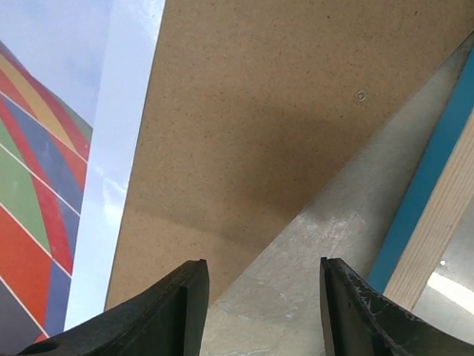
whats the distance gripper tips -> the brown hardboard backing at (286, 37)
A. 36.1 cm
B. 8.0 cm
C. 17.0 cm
B. 8.0 cm
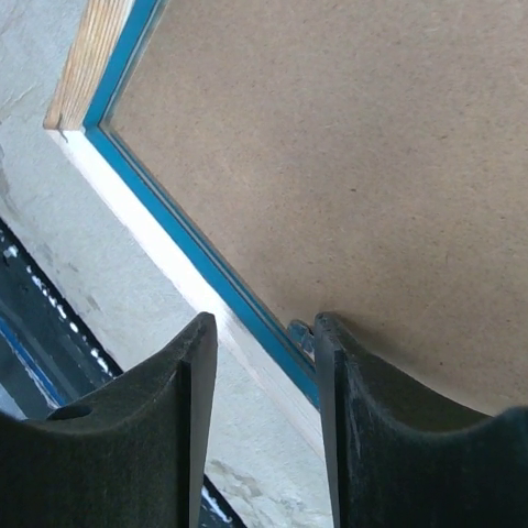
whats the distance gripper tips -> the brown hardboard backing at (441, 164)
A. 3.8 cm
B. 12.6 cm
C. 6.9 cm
C. 6.9 cm
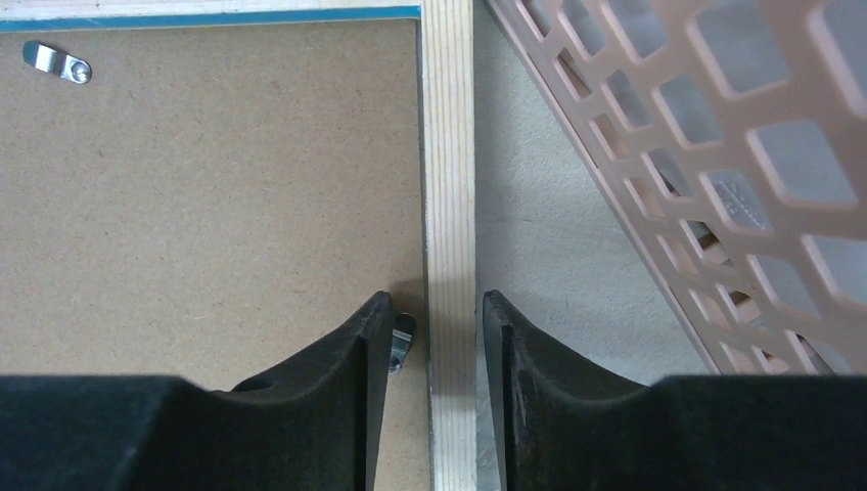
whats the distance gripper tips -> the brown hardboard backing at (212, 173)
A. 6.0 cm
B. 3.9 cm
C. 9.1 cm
C. 9.1 cm
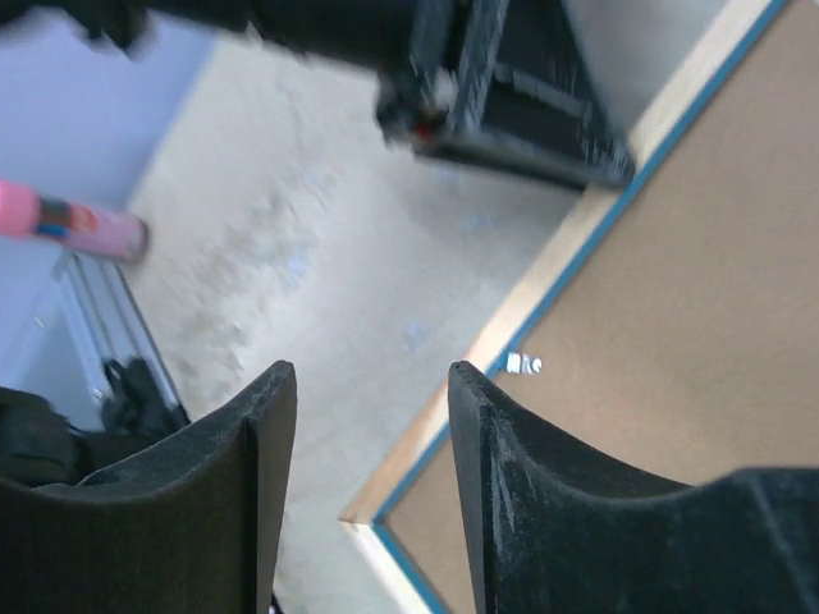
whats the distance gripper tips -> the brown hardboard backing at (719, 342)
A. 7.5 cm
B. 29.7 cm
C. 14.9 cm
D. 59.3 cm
C. 14.9 cm
